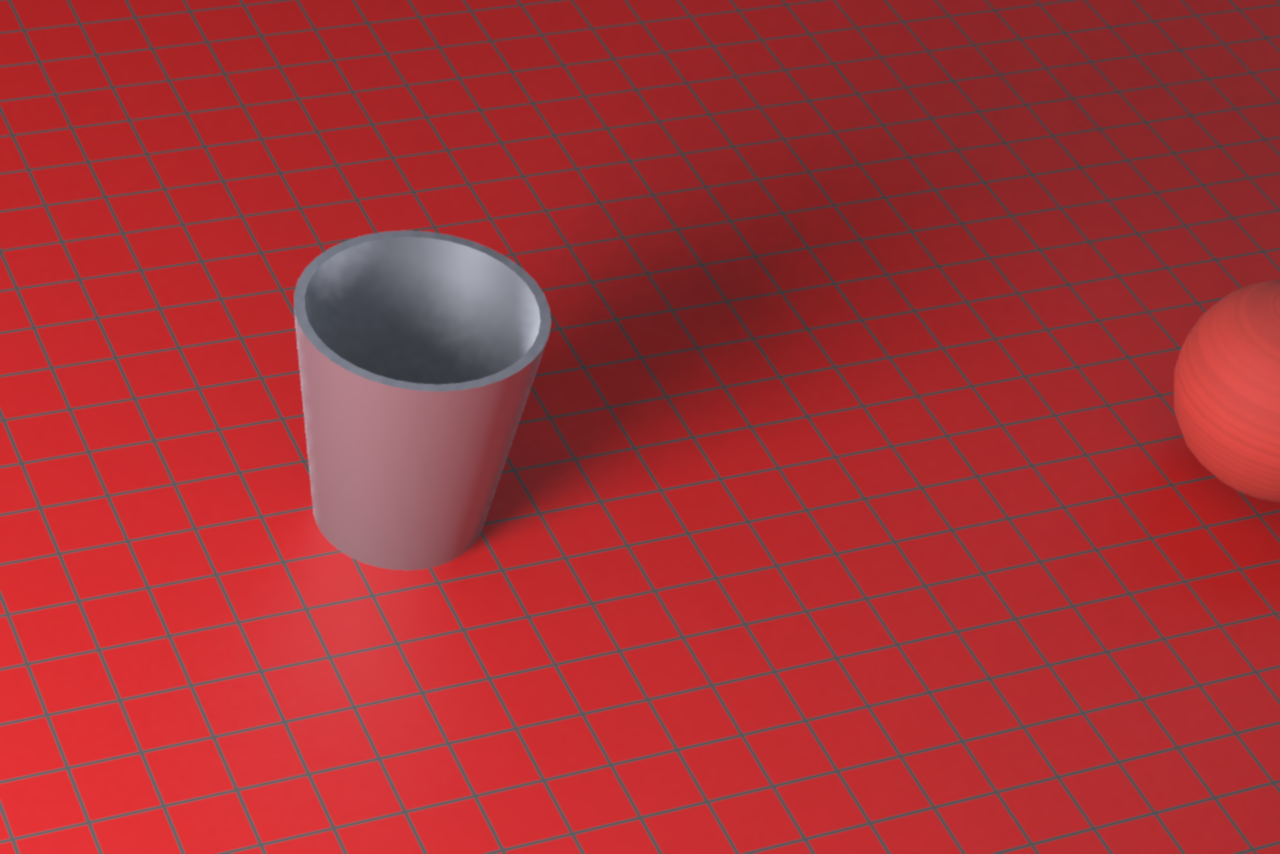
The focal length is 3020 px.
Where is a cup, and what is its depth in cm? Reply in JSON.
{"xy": [403, 438], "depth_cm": 81.8}
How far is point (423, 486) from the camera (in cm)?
83.4
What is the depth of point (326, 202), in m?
0.989
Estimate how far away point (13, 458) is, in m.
0.873
